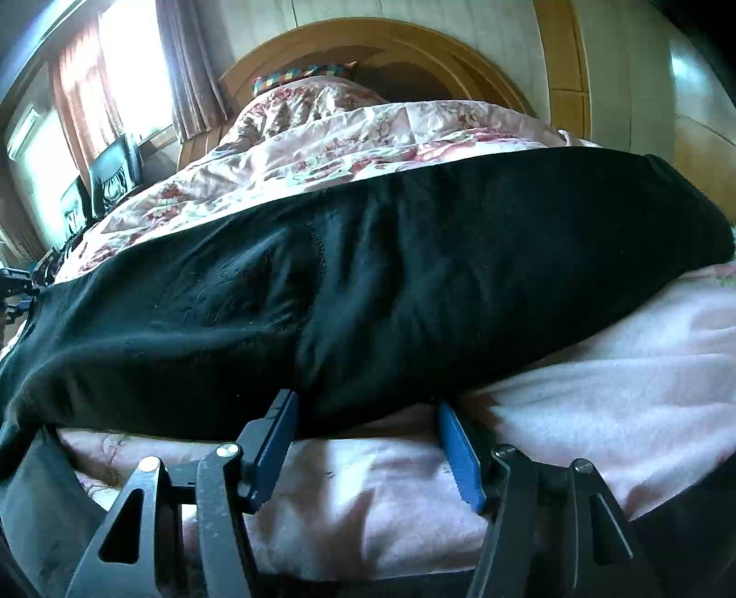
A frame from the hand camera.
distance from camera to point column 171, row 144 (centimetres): 128.9
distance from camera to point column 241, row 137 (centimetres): 87.3
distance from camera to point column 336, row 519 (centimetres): 7.4
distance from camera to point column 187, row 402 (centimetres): 11.2
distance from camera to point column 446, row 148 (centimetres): 26.3
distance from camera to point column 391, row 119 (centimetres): 40.3
